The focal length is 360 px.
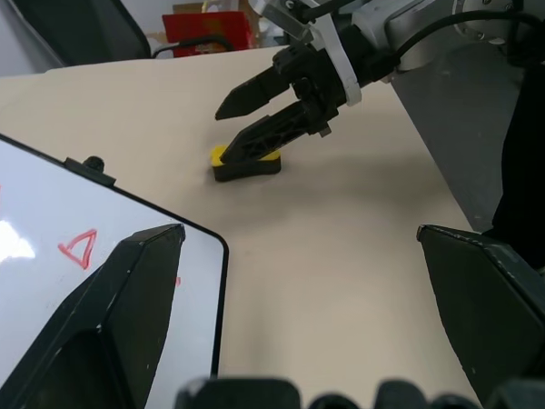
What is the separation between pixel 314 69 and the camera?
10.05 inches

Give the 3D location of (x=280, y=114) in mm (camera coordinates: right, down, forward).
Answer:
(6, -69, 279)

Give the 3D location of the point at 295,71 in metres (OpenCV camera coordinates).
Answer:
(0.017, -0.095, 0.257)

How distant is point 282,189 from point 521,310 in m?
0.278

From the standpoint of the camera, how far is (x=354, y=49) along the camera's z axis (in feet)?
0.836

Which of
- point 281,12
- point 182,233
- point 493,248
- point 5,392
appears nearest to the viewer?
point 5,392

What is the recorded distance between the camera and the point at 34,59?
963 millimetres

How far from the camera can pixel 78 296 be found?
63 mm

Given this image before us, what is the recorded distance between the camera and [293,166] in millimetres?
357

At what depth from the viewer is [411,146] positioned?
1.199ft

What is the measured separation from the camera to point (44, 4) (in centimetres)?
89.4

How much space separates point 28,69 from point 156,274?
114.3cm

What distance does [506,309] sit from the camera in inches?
2.57

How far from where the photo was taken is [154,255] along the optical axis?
0.079 meters

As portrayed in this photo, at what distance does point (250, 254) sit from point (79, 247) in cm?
13.6

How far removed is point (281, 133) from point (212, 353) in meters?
0.165

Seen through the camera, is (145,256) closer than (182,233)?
Yes

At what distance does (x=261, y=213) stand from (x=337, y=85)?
123 millimetres

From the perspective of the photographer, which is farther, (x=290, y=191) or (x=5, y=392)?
(x=290, y=191)

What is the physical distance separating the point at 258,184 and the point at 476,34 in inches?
8.25

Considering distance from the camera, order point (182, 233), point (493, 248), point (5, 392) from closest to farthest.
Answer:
point (5, 392) → point (493, 248) → point (182, 233)

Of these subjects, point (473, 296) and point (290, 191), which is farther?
point (290, 191)

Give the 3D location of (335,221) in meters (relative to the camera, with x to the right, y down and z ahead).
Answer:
(0.053, 0.014, 0.300)
